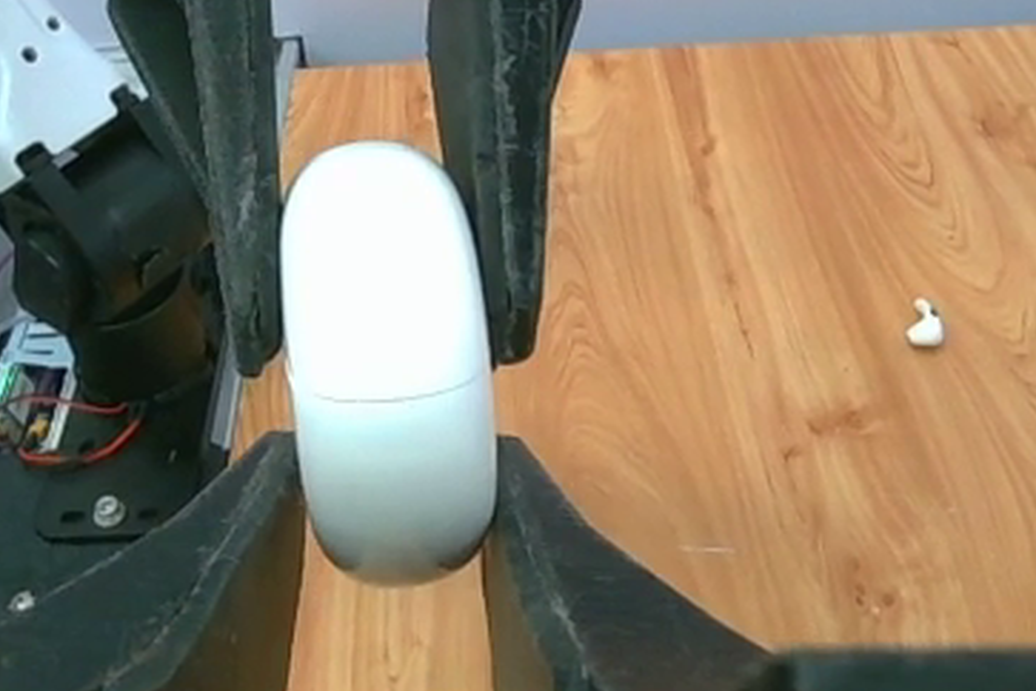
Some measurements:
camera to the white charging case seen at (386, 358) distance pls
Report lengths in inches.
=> approx. 4.1 inches
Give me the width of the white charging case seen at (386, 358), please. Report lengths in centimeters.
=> approx. 1.9 centimeters
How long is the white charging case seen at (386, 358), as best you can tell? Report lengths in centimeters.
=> approx. 4.6 centimeters
